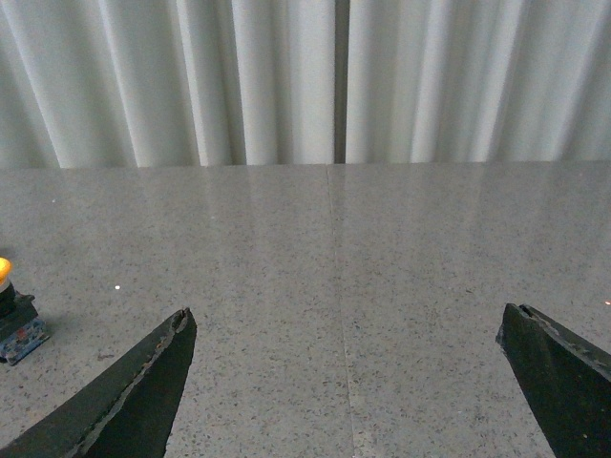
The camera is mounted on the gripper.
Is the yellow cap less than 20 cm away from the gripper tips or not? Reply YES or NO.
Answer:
NO
